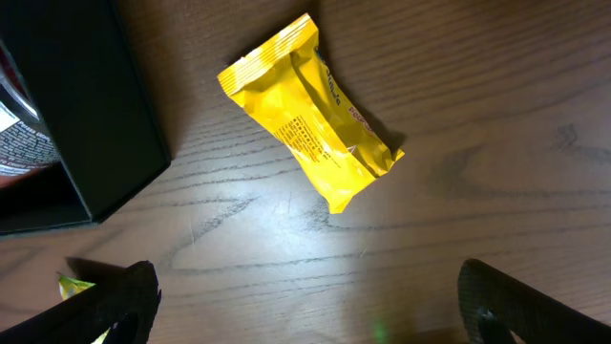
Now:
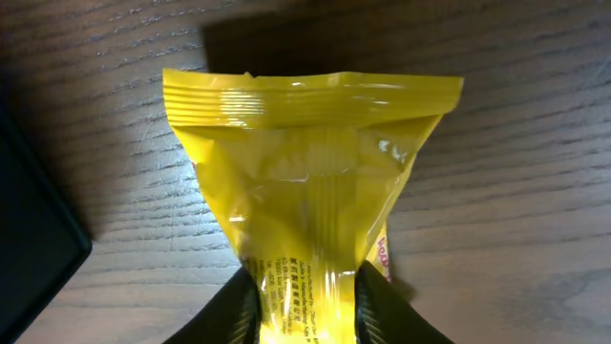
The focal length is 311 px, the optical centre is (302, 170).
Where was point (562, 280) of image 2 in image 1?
[452, 158]
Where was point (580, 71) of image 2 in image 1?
[420, 35]
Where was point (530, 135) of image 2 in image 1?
[407, 68]
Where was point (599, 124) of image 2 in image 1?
[437, 60]
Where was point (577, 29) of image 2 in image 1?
[411, 18]
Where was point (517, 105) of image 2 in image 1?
[397, 54]
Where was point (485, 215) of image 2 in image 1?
[397, 116]
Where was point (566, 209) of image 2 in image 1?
[438, 109]
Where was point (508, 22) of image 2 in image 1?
[382, 17]
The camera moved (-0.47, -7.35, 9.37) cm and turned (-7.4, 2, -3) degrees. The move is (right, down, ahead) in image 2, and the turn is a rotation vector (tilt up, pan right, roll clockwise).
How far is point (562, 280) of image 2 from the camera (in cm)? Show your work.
Match in image 1: (452, 158)
Lens distortion: small
Corrected for the turn = (452, 158) rotated by (7.4, -2, 3) degrees = (442, 125)
Disparity in y = 125 - 280 = -155 px
Pixels from centre = 125 - 170 = -45 px
Depth = (focal length × move down - pixels from centre × move ahead) / disparity = (311 × (-7.35) - (-45) × 9.37) / (-155) = (-2285.85 - (-421.65)) / (-155) = -1864.2 / (-155) = 12.0 cm
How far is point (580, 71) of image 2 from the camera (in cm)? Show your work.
Match in image 1: (420, 35)
Lens distortion: small
Corrected for the turn = (420, 35) rotated by (7.4, -2, 3) degrees = (423, -7)
Disparity in x = 423 - 580 = -157 px
Pixels from centre = 423 - 302 = 121 px
Depth = (focal length × move right - pixels from centre × move ahead) / disparity = (311 × (-0.47) - 121 × 9.37) / (-157) = (-146.17 - 1133.77) / (-157) = -1279.94 / (-157) = 8.2 cm
